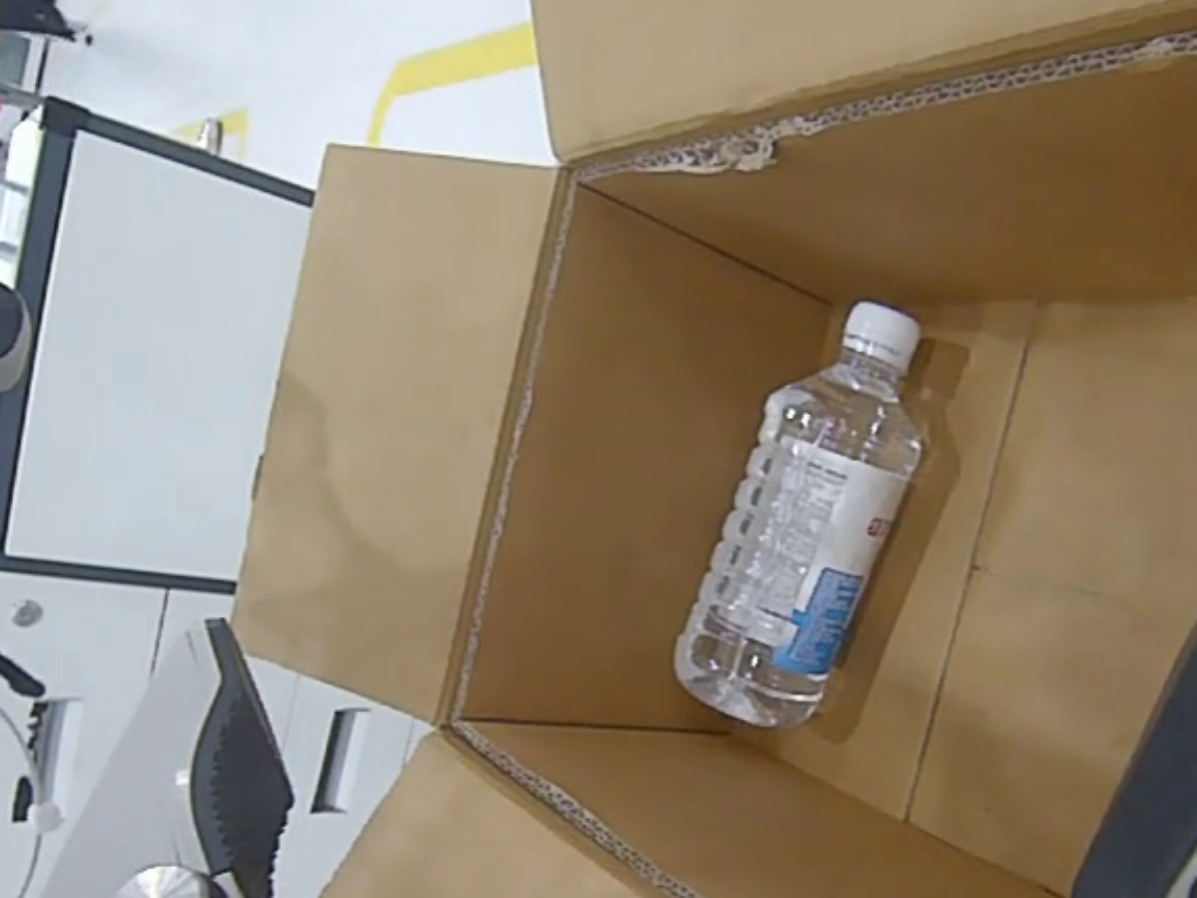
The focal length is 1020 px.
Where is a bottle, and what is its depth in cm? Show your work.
Location: (812, 524)
Edge pixels: (728, 717), (893, 308)
Apparent size = sqrt((893 - 728)^2 + (717 - 308)^2) = 441 px
True size: about 18.4 cm
Distance = focal length * true size / apparent size = 1020 * 18.4 / 441 = 42.6 cm
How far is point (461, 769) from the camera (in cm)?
37.1
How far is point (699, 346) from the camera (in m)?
0.444
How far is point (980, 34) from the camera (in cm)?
23.2
